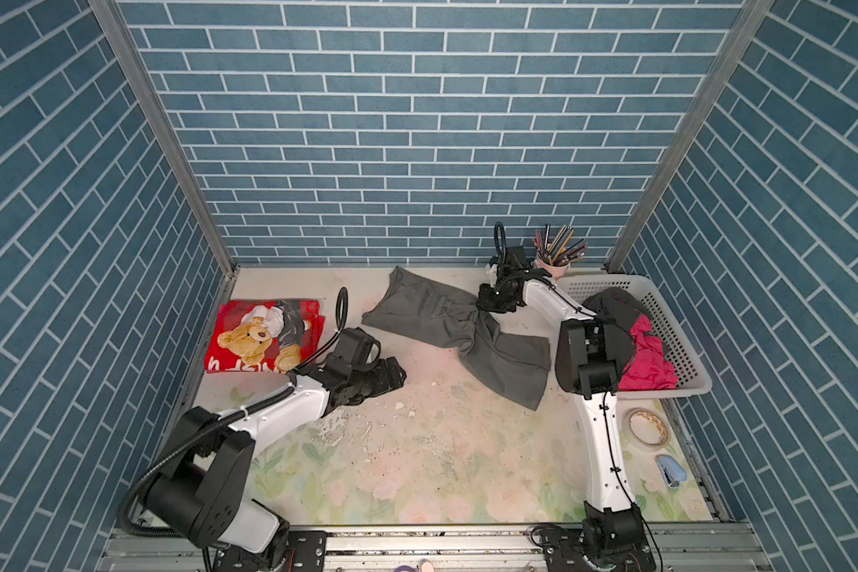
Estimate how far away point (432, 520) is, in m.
0.791
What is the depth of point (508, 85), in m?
0.863
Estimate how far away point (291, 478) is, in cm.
84.6
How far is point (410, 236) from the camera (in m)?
1.197
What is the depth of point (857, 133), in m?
0.598
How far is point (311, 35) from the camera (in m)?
0.789
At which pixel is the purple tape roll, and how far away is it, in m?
(404, 567), 0.741 m
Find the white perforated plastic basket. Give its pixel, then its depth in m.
(693, 378), 0.914 m
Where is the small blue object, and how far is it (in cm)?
(673, 473), 82.5 cm
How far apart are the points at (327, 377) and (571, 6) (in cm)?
81.1
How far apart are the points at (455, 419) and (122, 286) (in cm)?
75.0
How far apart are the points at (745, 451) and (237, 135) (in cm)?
127.7
